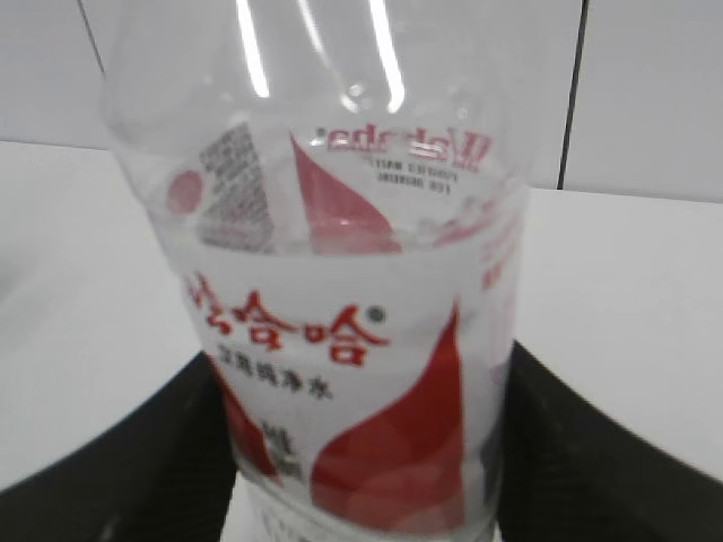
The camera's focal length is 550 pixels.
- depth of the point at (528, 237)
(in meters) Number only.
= 0.377
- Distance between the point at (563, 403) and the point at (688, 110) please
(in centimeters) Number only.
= 34.3
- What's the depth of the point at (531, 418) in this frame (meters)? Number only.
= 0.083
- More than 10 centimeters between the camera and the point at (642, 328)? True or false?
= true
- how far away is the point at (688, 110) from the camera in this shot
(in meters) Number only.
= 0.357
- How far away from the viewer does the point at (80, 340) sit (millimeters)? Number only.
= 334
